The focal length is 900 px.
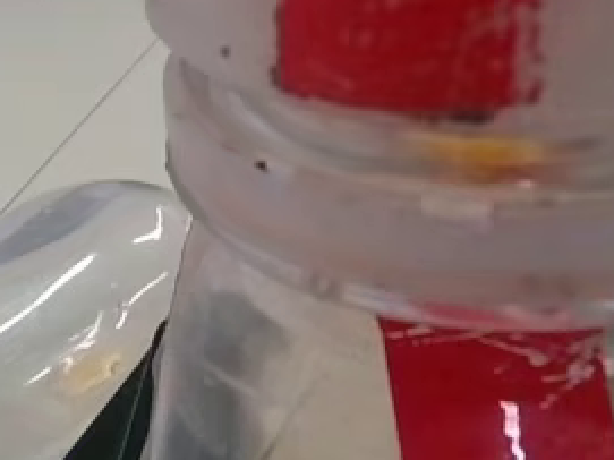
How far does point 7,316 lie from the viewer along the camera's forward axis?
0.718 feet

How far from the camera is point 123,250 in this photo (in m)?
0.24

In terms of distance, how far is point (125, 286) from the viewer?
238mm

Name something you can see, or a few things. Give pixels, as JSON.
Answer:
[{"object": "wine glass", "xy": [19, 336]}]

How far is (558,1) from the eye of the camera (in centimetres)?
5.7
